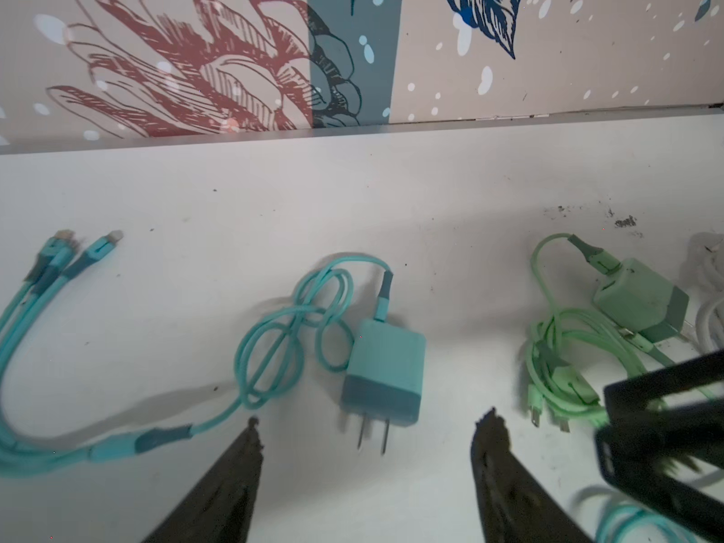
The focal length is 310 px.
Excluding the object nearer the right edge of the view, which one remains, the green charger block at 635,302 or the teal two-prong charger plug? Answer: the teal two-prong charger plug
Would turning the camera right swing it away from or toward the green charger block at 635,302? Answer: toward
